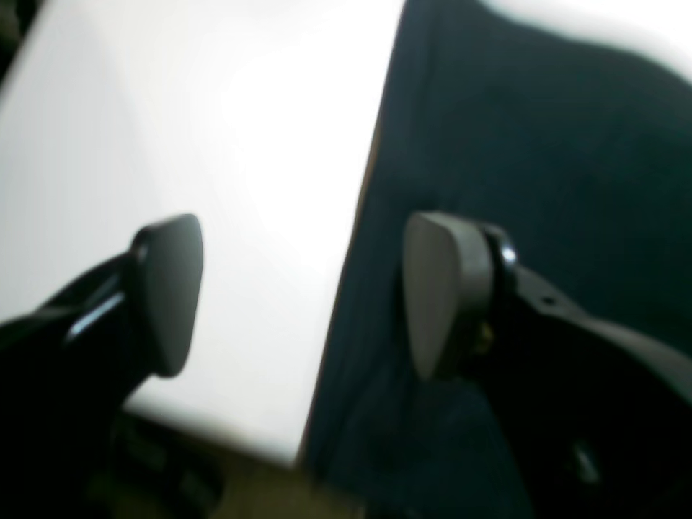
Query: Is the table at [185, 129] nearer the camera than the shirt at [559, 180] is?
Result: yes
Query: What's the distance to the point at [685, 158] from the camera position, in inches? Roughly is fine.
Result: 12 inches
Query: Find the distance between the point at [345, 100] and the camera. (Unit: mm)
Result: 256 millimetres
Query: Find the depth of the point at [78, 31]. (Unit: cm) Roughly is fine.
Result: 24 centimetres
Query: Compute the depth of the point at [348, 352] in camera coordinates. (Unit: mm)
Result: 229 millimetres
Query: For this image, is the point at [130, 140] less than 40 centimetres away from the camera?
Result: yes
